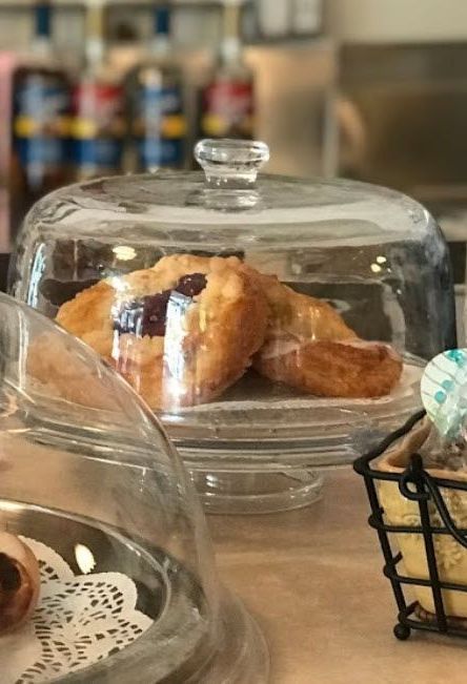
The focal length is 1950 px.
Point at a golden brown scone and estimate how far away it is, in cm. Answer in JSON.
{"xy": [175, 326], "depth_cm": 128.8}
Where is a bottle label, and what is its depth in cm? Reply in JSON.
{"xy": [41, 121], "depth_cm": 297.2}
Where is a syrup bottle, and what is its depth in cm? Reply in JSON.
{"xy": [156, 105], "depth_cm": 298.5}
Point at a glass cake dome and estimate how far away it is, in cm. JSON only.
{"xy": [247, 310], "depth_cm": 128.2}
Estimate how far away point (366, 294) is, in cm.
139.9
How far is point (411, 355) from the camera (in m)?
1.386
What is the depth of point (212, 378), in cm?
127.5
